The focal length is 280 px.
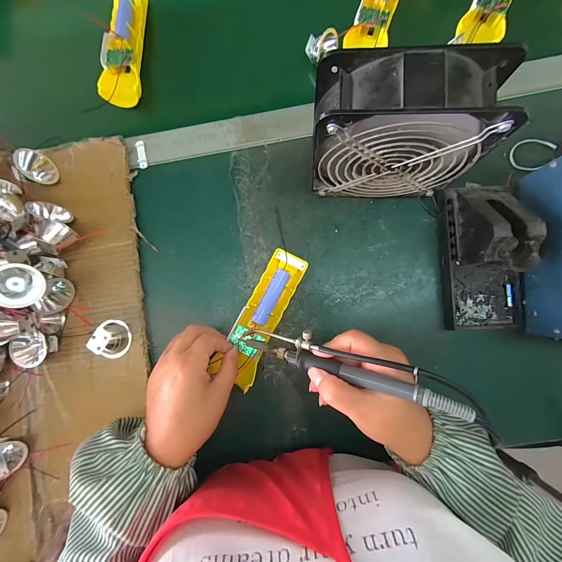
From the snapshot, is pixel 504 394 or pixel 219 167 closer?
pixel 219 167

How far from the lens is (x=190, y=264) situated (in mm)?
352

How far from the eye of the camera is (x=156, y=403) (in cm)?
24.7

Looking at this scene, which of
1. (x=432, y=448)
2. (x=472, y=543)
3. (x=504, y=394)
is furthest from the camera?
(x=504, y=394)

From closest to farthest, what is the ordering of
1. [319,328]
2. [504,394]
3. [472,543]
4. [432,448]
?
[472,543] → [432,448] → [319,328] → [504,394]

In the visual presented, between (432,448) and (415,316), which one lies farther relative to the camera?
(415,316)

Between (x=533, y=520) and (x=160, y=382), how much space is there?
329 millimetres

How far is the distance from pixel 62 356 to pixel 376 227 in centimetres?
41.3

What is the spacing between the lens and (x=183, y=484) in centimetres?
24.4

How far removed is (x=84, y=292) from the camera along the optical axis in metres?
0.345

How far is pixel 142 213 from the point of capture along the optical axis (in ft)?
1.178

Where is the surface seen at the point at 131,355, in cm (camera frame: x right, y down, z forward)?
(-17.7, 8.8, 33.4)

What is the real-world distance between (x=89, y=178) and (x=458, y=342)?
64.8 centimetres

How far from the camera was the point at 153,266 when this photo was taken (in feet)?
1.162

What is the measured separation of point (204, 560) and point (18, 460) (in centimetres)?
28.3

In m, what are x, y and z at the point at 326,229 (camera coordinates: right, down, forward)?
(0.055, -0.063, 0.342)

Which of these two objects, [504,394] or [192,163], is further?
[504,394]

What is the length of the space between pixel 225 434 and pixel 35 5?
1.072 meters

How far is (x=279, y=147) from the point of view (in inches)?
13.99

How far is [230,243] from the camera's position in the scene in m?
0.349

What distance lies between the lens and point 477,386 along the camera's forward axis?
486mm

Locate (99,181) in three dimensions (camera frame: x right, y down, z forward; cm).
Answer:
(-22.9, -12.5, 35.6)

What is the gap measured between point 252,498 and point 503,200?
36.5cm
